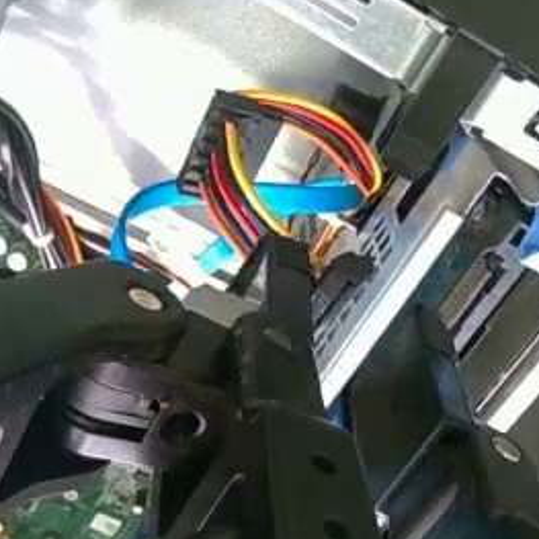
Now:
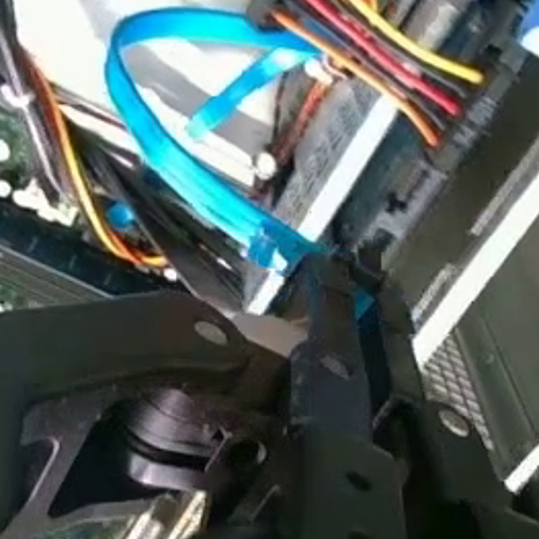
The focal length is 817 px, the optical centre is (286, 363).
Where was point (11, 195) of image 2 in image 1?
hidden
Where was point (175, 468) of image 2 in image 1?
moved
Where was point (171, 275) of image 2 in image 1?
hidden
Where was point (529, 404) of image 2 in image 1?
hidden
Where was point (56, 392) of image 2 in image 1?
on the gripper
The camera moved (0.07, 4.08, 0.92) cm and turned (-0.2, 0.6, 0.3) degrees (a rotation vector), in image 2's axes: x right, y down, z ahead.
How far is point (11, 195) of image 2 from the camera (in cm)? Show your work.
Same point in image 1: hidden, so can't triangulate
Estimated depth ≈ 31.4 cm
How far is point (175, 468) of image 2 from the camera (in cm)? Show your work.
Same point in image 1: it moved, so can't triangulate
Estimated depth ≈ 10.8 cm
